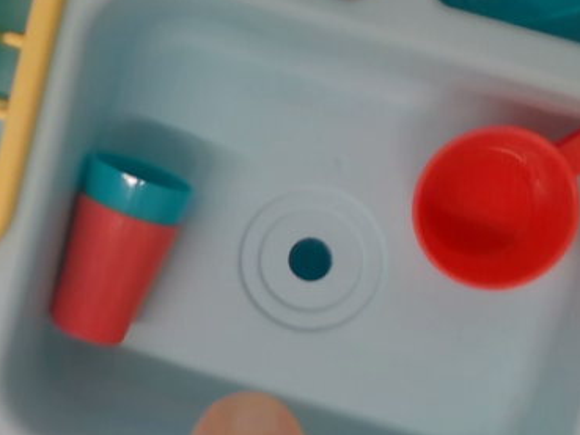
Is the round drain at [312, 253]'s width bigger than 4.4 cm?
yes
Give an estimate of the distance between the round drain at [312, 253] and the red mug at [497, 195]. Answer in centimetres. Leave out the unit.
7.7
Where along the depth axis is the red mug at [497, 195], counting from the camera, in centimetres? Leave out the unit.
38.0
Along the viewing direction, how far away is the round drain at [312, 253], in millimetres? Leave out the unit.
395
